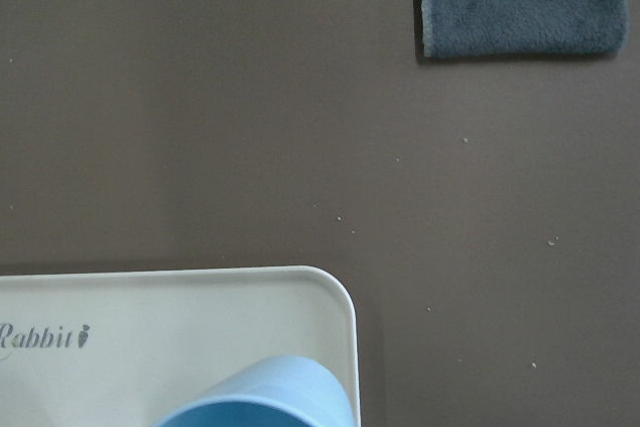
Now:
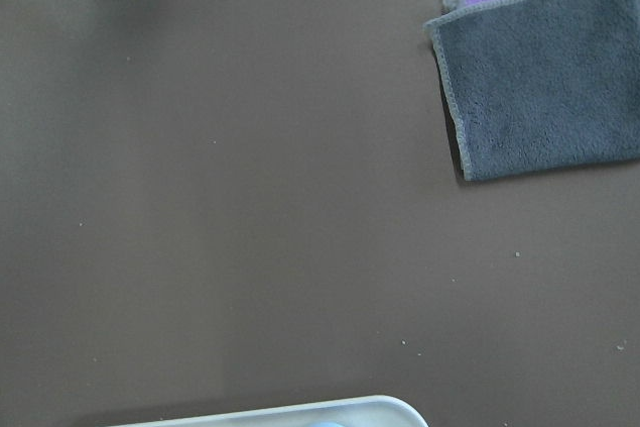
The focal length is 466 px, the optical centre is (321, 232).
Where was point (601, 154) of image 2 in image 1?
[563, 42]
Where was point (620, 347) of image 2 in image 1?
[551, 243]
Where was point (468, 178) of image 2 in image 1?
[427, 52]
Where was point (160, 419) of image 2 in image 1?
[77, 274]
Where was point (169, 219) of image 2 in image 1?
[110, 65]
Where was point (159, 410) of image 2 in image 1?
[77, 265]
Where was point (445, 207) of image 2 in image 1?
[401, 83]
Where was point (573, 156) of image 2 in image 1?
[536, 41]
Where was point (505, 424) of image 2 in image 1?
[428, 307]
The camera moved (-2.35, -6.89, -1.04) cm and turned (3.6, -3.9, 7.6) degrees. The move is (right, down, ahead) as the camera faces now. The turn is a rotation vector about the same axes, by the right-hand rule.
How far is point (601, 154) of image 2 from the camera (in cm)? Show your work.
Match in image 1: (563, 42)
Lens distortion: small
With the camera's turn undone = (563, 42) rotated by (-3.6, 3.9, -7.6) degrees = (572, 37)
Disparity in y = 37 − 154 = -117 px
Pixels from centre = 37 − 232 = -195 px
Depth = (focal length × move down − pixels from centre × move ahead) / disparity = (466 × (-6.89) − (-195) × (-1.04)) / (-117) = (-3210.74 − 202.8) / (-117) = -3413.54 / (-117) = 29.2 cm
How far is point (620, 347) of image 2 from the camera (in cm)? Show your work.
Match in image 1: (551, 243)
Lens distortion: small
With the camera's turn undone = (551, 243) rotated by (-3.6, 3.9, -7.6) degrees = (594, 239)
Disparity in y = 239 − 347 = -108 px
Pixels from centre = 239 − 232 = 7 px
Depth = (focal length × move down − pixels from centre × move ahead) / disparity = (466 × (-6.89) − 7 × (-1.04)) / (-108) = (-3210.74 − (-7.28)) / (-108) = -3203.46 / (-108) = 29.7 cm
